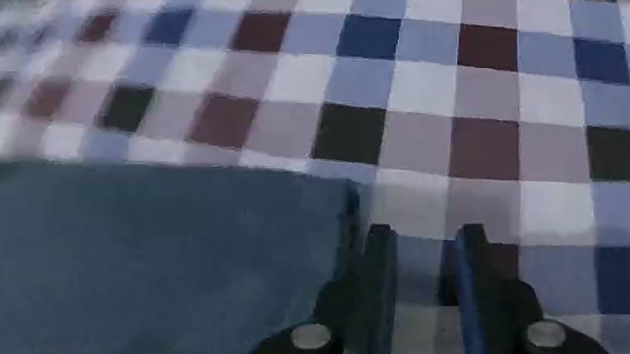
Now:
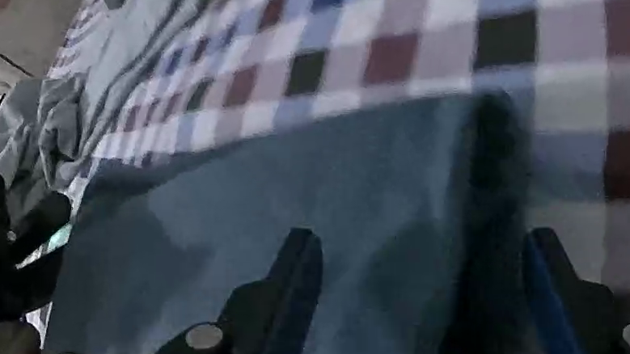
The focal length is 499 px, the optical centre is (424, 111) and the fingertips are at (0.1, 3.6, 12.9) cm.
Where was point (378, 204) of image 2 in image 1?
[225, 273]
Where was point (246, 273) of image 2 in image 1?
[65, 306]
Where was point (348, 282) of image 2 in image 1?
[193, 342]
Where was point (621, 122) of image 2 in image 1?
[456, 235]
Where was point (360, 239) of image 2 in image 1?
[196, 304]
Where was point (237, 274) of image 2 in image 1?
[51, 305]
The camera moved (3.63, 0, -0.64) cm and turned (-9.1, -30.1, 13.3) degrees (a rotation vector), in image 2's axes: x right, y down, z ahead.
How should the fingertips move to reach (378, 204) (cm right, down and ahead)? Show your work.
In image 1: (225, 273)
Lens distortion: too large to triangulate
Depth ≈ 15.1 cm
Right of the camera = (x − centre x) × depth ÷ focal length = (378 − 424) × 15.1 ÷ 499 = -1.4 cm
Down from the camera = (y − centre y) × depth ÷ focal length = (204 − 111) × 15.1 ÷ 499 = 2.8 cm
Offset = (right, down, depth) − fingertips = (-1.4, 2.8, 15.1) − (0.1, 3.6, 12.9) = (-1.5, -0.8, 2.2) cm
Between the fingers? no
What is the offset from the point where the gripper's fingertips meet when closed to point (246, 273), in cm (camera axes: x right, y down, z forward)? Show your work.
In image 1: (65, 306)
Lens distortion: too large to triangulate
Depth ≈ 17.0 cm
Right of the camera ≈ -6.6 cm
Down from the camera ≈ 6.0 cm
Offset = (right, down, depth) − fingertips = (-6.6, 6.0, 17.0) − (0.1, 3.6, 12.9) = (-6.7, 2.4, 4.1) cm
Between the fingers? no
